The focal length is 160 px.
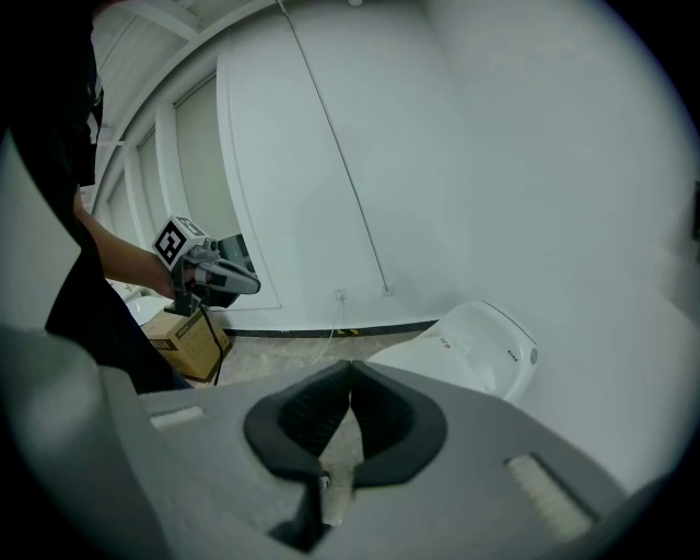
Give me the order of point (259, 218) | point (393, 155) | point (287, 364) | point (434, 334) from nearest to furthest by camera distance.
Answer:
point (434, 334)
point (393, 155)
point (259, 218)
point (287, 364)

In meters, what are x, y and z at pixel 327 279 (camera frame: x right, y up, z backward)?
(-0.171, -0.010, -1.191)

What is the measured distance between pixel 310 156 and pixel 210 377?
1.85 metres

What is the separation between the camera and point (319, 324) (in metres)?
1.36

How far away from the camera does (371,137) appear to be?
787mm

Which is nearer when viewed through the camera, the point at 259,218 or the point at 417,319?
the point at 259,218

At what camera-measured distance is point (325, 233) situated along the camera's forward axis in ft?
3.46

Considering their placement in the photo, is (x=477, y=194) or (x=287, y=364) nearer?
(x=477, y=194)

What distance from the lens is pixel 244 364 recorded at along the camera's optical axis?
1194mm

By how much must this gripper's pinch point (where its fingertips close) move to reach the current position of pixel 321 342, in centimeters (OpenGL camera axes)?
(-25.0, -50.1, -124.2)

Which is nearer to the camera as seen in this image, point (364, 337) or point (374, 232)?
point (374, 232)

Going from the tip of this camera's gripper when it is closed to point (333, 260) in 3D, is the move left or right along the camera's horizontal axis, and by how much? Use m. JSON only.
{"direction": "left", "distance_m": 0.117}

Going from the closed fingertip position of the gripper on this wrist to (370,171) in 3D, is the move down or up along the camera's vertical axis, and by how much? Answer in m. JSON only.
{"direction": "up", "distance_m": 0.681}

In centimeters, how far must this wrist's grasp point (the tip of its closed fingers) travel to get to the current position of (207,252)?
28.9

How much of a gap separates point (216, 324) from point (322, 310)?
40.35 inches

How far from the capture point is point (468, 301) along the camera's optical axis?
3.799 feet

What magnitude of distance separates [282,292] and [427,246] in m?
1.13

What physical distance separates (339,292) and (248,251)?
0.75m

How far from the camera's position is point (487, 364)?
44.3 centimetres

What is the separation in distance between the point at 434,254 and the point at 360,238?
0.51 m

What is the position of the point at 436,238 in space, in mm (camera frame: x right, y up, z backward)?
(560, 255, -998)

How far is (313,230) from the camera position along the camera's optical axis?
105.0cm

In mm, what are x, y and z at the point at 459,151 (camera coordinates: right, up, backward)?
(661, 770, -752)

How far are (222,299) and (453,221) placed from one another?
3.917 feet

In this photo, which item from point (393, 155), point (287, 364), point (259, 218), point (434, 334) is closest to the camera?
point (434, 334)

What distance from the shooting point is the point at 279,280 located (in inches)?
48.51

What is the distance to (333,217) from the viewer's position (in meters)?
1.00
